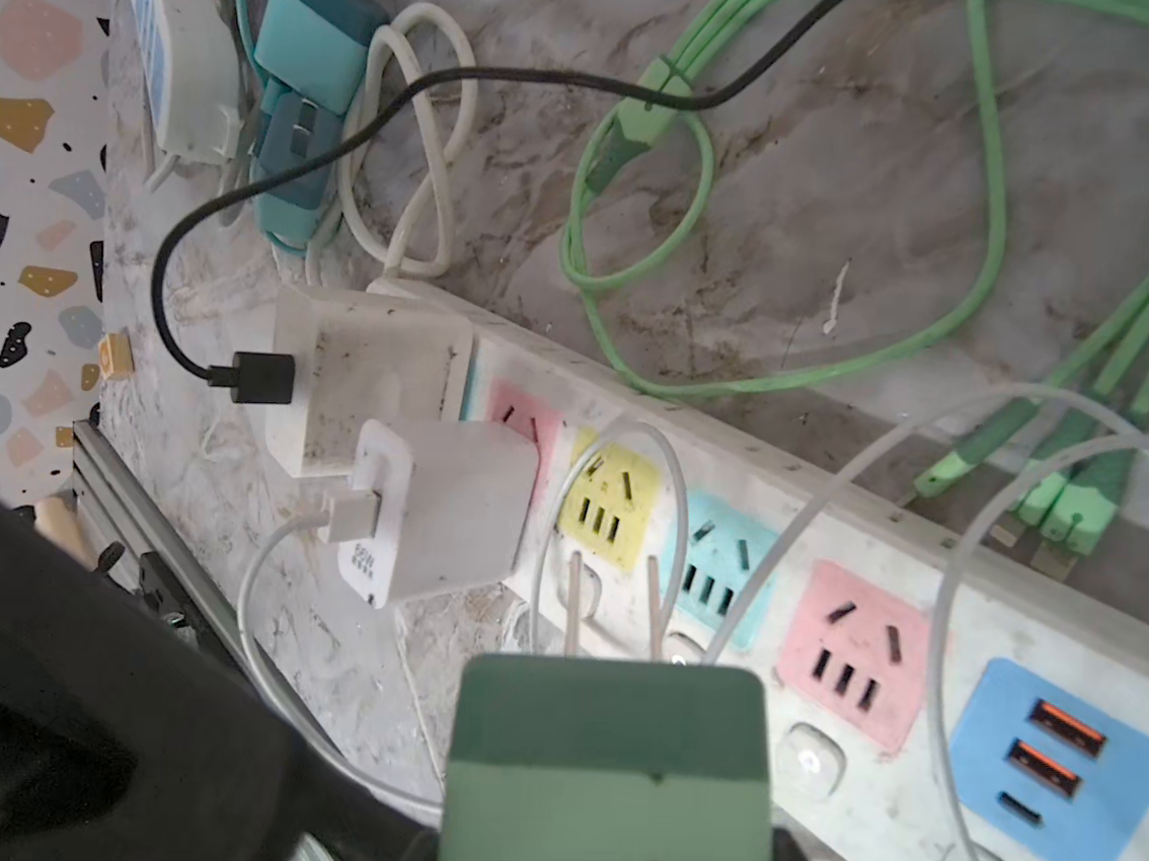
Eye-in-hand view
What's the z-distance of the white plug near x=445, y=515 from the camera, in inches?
8.0 in, roughly.
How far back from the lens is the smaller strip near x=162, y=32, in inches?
12.1 in.
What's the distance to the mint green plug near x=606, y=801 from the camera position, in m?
About 0.079 m.
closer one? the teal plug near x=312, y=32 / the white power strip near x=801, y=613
the white power strip
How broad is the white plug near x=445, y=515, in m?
Roughly 0.064 m.
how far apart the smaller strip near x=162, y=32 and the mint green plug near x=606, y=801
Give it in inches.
Somewhere around 14.8 in.
